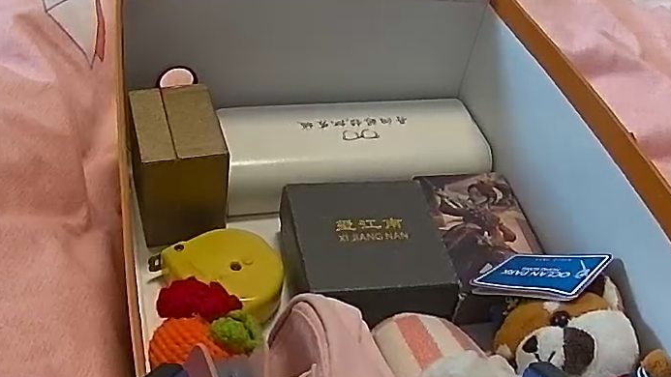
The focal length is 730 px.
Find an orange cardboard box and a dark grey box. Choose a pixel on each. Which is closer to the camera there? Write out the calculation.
Orange cardboard box: pixel (644, 179), depth ≈ 29.2 cm
Dark grey box: pixel (368, 251), depth ≈ 33.5 cm
Compare the depths: 29.2 < 33.5
Closer to the camera: orange cardboard box
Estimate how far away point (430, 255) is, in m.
0.34
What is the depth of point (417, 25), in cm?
40.6
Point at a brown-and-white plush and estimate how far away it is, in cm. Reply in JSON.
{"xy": [576, 333], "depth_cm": 28.2}
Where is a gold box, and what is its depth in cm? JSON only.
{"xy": [179, 164], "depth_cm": 32.2}
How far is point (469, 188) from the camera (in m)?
0.40
